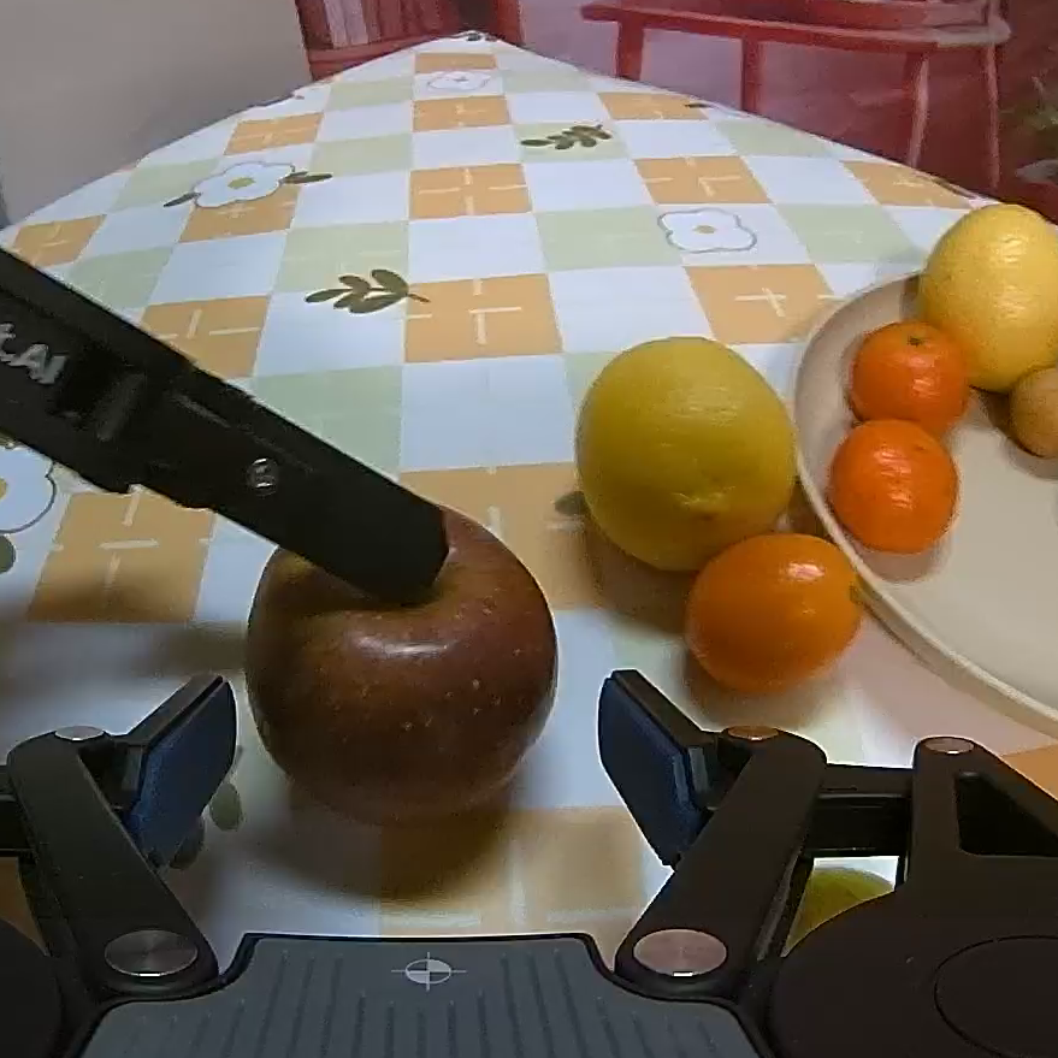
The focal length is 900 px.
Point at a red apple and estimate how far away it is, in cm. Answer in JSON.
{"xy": [388, 710], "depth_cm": 13.2}
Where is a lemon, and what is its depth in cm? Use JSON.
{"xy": [683, 433], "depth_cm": 19.9}
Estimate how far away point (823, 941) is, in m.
0.054
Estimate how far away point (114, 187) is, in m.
0.481
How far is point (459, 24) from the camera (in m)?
0.787
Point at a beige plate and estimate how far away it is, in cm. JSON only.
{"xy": [1003, 607], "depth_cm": 19.9}
